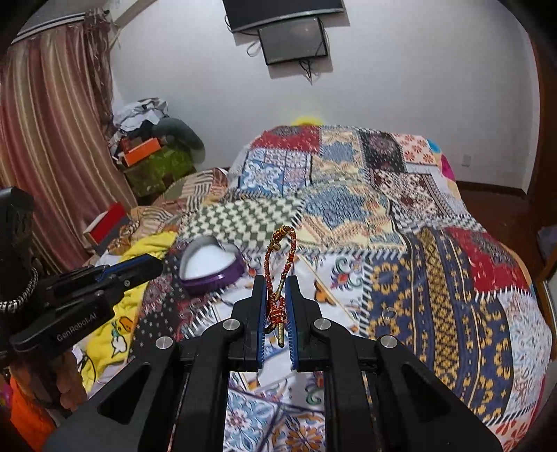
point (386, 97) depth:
104 centimeters
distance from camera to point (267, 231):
34 centimeters
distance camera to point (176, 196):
105 centimeters
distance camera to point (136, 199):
159 centimeters
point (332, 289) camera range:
26 centimeters
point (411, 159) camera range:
57 centimeters
